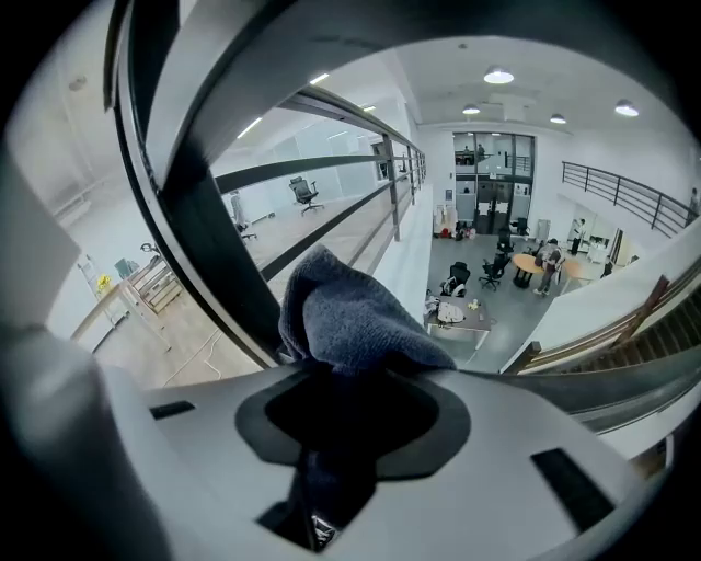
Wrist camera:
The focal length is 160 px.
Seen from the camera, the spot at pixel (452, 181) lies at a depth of 5.82 metres.
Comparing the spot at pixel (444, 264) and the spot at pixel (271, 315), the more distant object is the spot at pixel (444, 264).
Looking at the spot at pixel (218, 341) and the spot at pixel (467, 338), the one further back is the spot at pixel (467, 338).
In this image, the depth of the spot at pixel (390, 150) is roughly 1.04 metres.
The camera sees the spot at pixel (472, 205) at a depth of 6.14 metres.
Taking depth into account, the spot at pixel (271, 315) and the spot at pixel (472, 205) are 8.77 metres apart.
